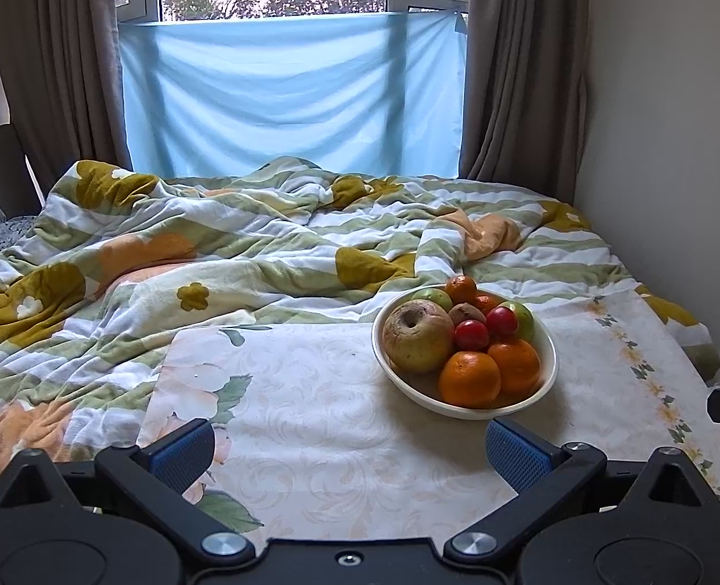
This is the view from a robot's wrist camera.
Is the gap between the camera and the floral cloth at pixel (327, 428) smaller than 0.17m?
=> Nope
Depth of the point at (474, 170) from the viewer? Measure in m.
=> 1.476m
Estimate how far from the lens the white bowl at pixel (547, 378) is. Measure in m.
=> 0.374m
please estimate depth for the brown kiwi at pixel (466, 312)
Measure in m.
=> 0.396m
Tell me if the blue sheet at pixel (292, 92) is farther away than the rumpled floral quilt at pixel (179, 247).
=> Yep
How far is the large blemished apple at pixel (416, 335) from where the picture was taken? Measure in m.
=> 0.374m
What's the camera-distance offset of the point at (59, 239) beyond the point at (380, 535)? Measure in m.
=> 0.598m
Depth reading at the point at (469, 405)? Measure in m.
=> 0.344m
